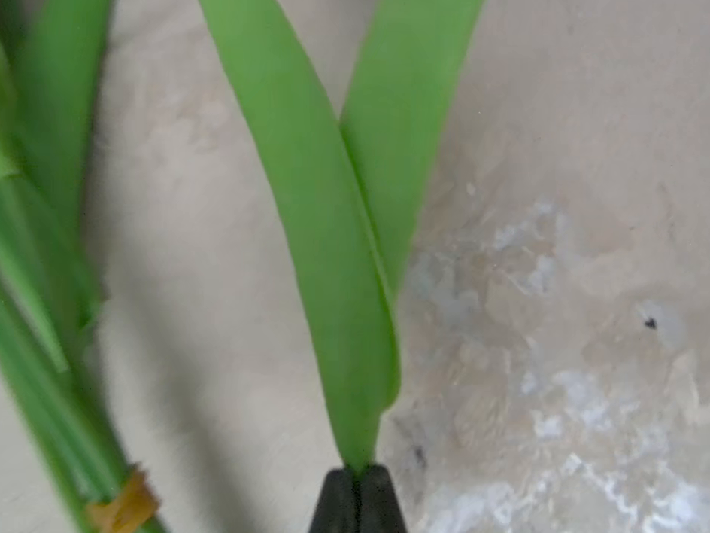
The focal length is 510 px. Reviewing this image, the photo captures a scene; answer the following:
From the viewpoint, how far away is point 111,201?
14.2 cm

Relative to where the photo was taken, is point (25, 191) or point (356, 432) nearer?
point (356, 432)

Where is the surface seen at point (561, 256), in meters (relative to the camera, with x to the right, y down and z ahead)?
(0.050, -0.003, 0.125)

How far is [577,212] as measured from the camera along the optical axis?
0.124m

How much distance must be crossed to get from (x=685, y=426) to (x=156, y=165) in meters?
0.146

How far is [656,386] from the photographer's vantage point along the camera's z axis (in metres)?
0.122

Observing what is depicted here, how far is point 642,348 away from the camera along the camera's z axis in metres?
0.122

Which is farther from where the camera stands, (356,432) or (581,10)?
(581,10)

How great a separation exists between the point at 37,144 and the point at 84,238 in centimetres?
2.7

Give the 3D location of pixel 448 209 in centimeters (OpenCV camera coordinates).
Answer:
(2.4, -1.4, 12.9)

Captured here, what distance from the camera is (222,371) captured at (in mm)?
139

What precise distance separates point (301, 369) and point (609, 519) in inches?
3.17

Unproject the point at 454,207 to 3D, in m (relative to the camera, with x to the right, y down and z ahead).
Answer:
(0.025, -0.014, 0.129)

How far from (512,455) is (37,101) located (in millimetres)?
145

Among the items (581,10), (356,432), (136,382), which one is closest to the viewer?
(356,432)

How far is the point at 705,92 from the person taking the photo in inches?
4.64

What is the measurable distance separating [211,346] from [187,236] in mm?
29

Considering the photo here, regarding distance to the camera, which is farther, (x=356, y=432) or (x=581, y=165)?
(x=581, y=165)

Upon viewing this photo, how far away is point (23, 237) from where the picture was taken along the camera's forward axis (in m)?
0.121

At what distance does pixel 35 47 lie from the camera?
0.414 feet

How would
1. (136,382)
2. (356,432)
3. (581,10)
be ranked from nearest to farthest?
1. (356,432)
2. (581,10)
3. (136,382)

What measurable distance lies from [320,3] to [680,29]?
0.295 feet

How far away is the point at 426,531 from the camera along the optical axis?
13.2 centimetres
